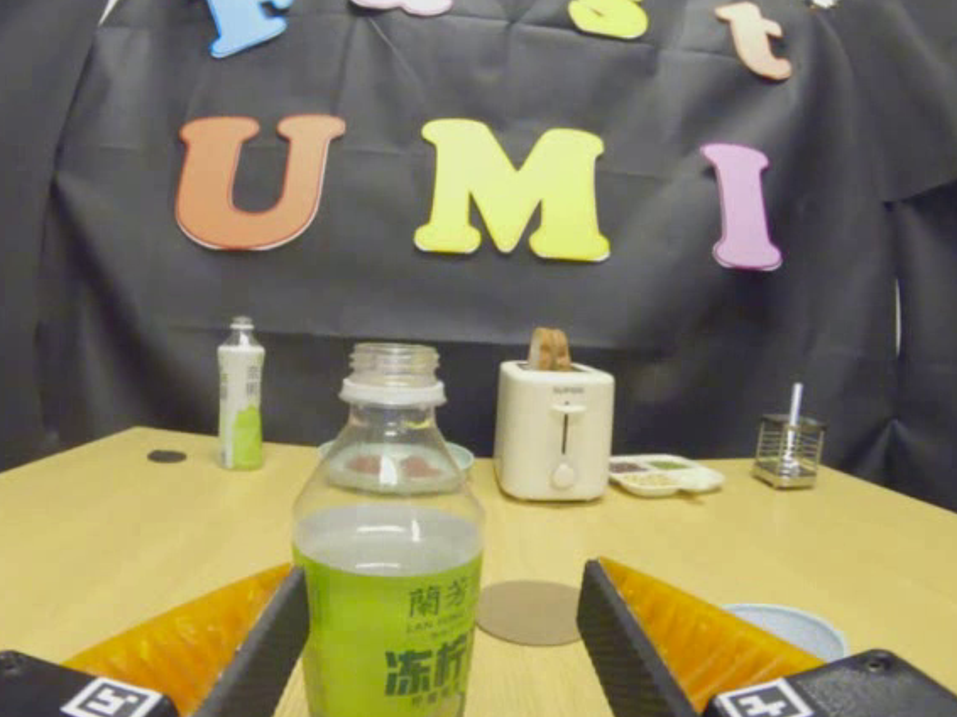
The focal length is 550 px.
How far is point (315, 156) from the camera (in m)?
0.87
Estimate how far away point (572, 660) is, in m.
0.27
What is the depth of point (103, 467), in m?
0.55
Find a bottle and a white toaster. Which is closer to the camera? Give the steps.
Bottle: at (389, 513), depth ≈ 13.5 cm
White toaster: at (553, 403), depth ≈ 58.1 cm
Depths: 13.5 < 58.1
Answer: bottle
